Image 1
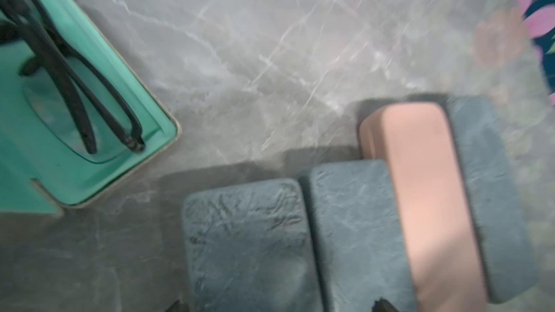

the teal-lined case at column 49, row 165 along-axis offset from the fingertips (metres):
0.041
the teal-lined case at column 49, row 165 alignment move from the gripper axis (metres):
left: 0.119, then up: 0.047
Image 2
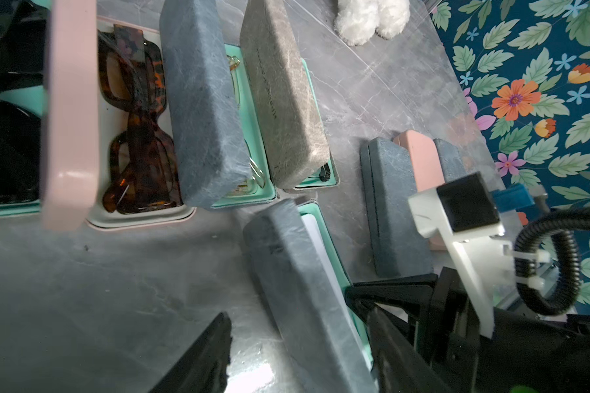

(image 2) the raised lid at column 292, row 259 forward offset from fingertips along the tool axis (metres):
0.045
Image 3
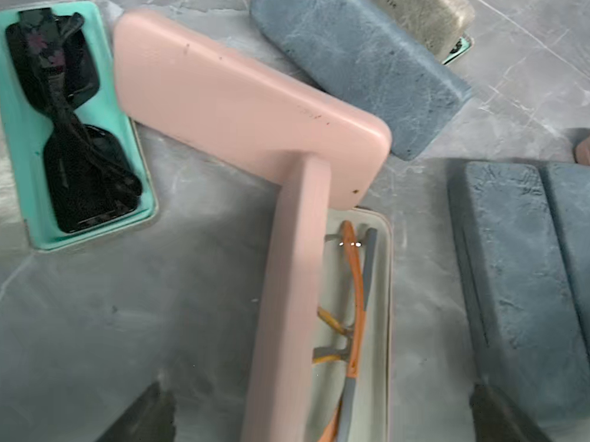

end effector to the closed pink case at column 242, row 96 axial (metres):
0.153
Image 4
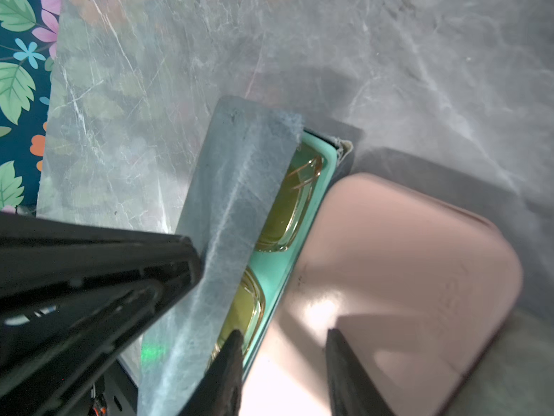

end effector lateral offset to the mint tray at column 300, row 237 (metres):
right: 0.011
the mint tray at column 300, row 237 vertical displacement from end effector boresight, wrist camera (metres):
up: 0.028
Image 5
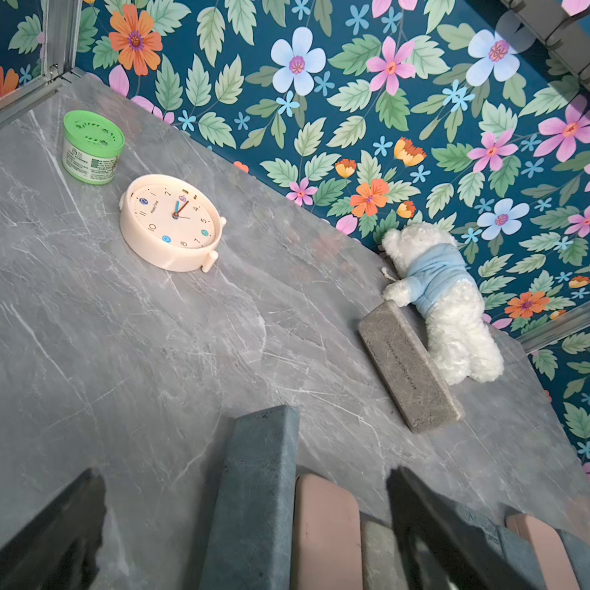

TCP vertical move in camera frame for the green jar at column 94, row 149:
up
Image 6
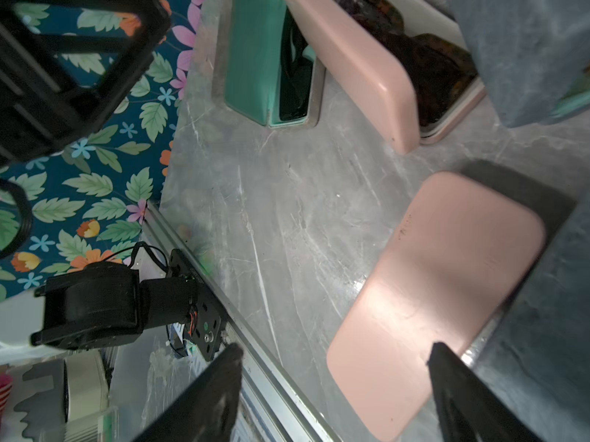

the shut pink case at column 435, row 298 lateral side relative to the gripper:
right
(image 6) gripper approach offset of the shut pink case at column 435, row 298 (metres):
0.047
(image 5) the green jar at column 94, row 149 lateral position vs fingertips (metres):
left: 0.185
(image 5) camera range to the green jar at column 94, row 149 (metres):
0.383
